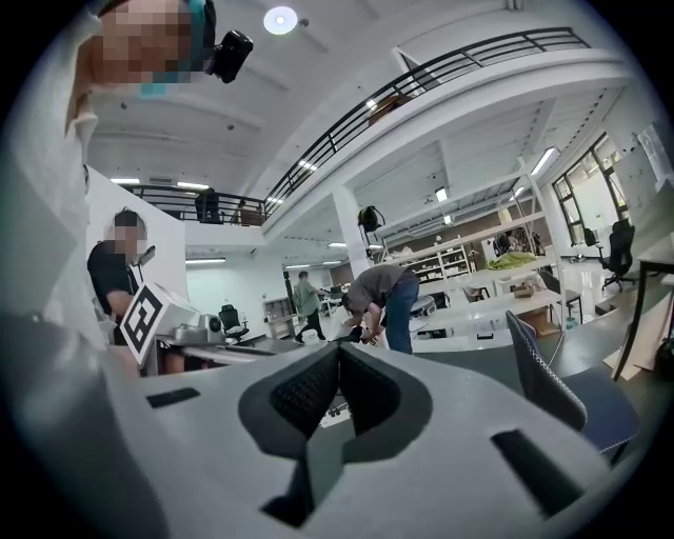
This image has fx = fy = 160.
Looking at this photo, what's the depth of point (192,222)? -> ~288.4 cm.
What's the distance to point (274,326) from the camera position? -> ~459.3 cm.
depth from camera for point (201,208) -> ~299.1 cm.
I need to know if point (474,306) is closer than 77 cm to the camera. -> No.
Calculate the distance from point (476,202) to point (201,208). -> ~527.9 cm.
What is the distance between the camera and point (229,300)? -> ~392.8 cm.
